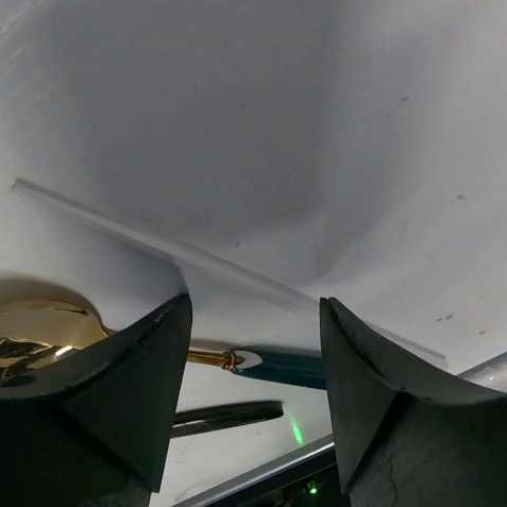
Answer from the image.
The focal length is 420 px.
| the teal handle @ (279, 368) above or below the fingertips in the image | Below. |
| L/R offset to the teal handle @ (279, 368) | Right by 10 mm. |
